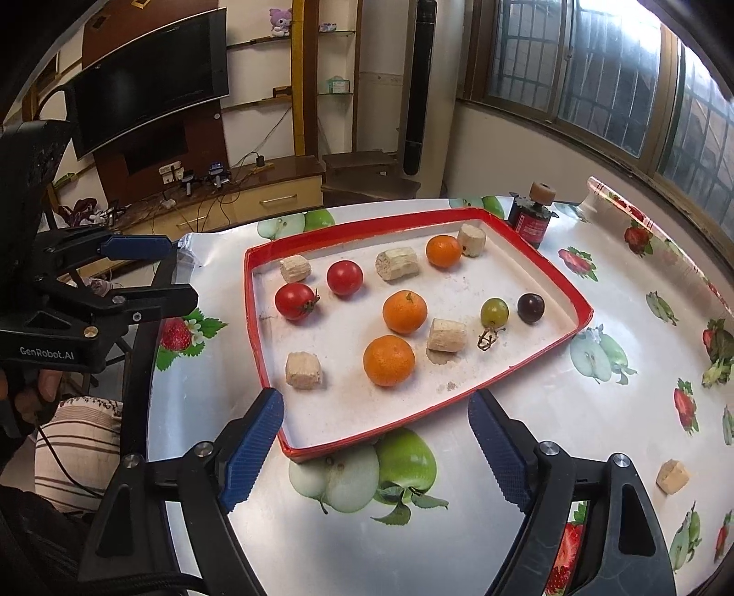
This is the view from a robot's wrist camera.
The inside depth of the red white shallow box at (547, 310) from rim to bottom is 2.8 centimeters.
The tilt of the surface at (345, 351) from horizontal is 2 deg.
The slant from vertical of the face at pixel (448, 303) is 90 deg.
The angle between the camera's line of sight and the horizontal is 46 deg.
